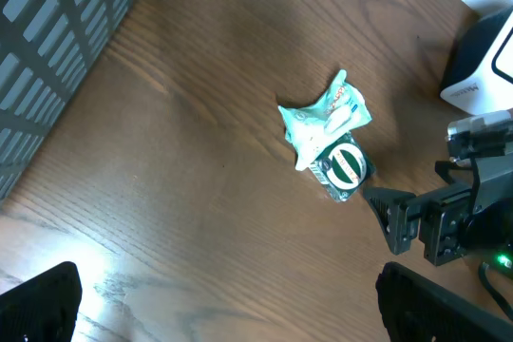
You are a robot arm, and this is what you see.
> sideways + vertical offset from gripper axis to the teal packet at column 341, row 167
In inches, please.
To center the teal packet at column 341, row 167 on the tool axis, the gripper moves 5.5 inches right and 3.5 inches down.
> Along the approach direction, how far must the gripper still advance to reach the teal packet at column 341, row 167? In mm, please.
The forward distance from the fingertips along the gripper's axis to the teal packet at column 341, row 167 is 269 millimeters.
